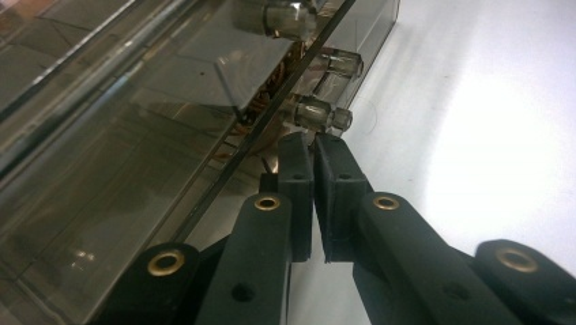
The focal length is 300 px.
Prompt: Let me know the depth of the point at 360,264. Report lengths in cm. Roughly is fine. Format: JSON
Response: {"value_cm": 7}

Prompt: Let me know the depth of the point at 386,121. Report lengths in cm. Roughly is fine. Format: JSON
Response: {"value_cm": 16}

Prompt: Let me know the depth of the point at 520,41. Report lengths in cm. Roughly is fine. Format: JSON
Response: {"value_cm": 17}

